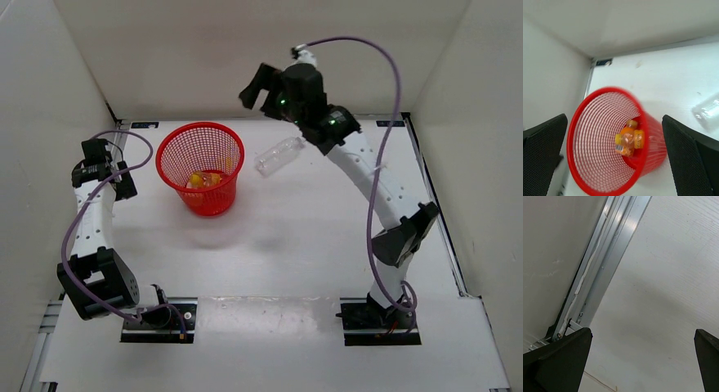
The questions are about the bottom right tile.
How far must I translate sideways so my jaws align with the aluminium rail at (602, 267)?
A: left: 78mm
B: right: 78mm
A: left: 78mm
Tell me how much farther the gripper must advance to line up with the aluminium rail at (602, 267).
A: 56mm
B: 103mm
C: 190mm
C: 190mm
